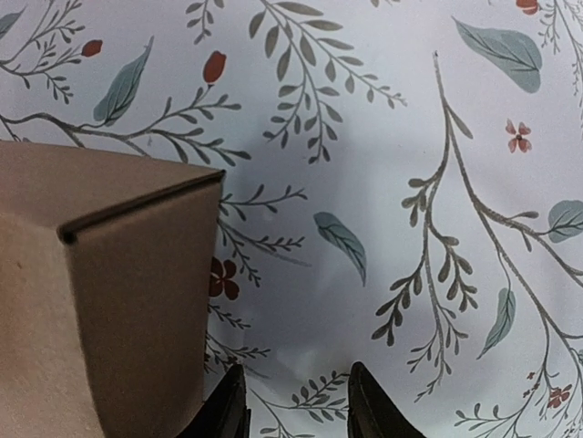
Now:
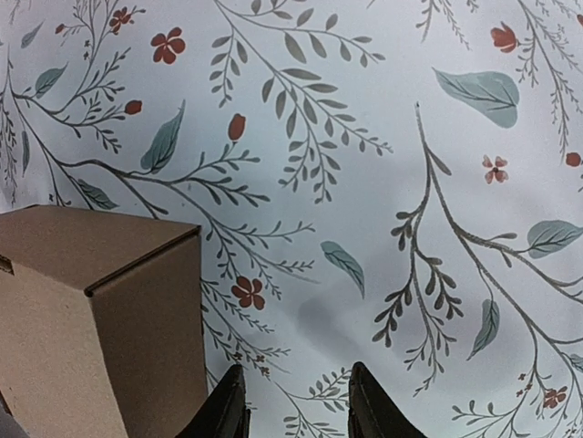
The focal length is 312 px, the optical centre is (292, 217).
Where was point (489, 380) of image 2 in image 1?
[498, 381]
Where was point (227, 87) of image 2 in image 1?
[206, 20]
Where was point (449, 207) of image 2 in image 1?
[469, 176]
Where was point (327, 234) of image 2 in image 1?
[322, 202]
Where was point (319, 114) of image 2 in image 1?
[319, 55]
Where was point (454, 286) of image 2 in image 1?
[470, 272]
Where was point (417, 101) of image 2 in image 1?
[436, 50]
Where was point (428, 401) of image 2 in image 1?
[431, 407]
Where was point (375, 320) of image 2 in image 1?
[377, 313]
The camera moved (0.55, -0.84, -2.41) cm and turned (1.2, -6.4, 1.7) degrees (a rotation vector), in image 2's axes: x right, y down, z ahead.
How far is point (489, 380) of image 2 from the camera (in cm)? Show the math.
Same point in image 1: (498, 381)
Lens distortion: too large to triangulate
Depth ≈ 10.5 cm
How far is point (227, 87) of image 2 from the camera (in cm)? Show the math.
Same point in image 1: (206, 20)
Lens distortion: too large to triangulate
Depth ≈ 10.5 cm
